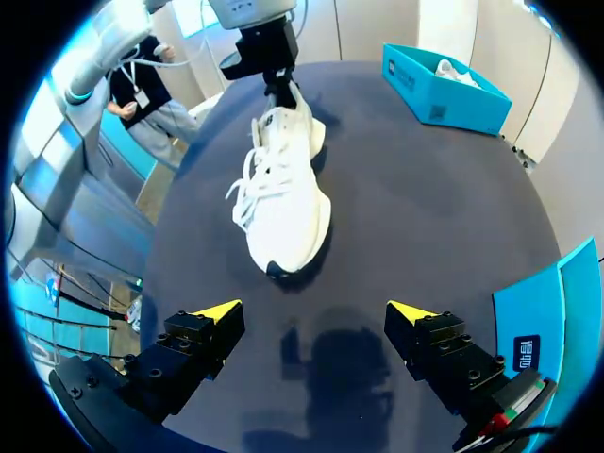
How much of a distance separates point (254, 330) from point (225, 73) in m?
0.37

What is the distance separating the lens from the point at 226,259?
0.29 metres

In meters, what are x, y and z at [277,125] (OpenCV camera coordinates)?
(-0.046, -0.132, 0.219)

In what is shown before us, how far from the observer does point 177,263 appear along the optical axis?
0.986ft

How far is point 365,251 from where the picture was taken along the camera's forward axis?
10.74 inches

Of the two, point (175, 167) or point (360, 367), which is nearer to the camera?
point (360, 367)

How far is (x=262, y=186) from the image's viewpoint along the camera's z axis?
209 mm

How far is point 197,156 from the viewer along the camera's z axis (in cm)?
43.2

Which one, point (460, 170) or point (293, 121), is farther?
point (460, 170)

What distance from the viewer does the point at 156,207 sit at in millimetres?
1478

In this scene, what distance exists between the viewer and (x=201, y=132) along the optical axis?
0.49 m

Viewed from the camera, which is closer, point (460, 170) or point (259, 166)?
point (259, 166)

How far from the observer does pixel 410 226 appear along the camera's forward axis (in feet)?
0.92

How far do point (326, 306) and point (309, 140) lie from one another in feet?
0.72

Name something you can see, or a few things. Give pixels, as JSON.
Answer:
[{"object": "teal shoebox", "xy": [477, 112]}, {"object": "small white labels", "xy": [392, 67]}]

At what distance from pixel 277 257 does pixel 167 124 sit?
132.5 cm

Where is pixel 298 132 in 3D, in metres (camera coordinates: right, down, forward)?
(-0.021, -0.128, 0.233)

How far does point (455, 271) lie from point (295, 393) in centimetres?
28.3
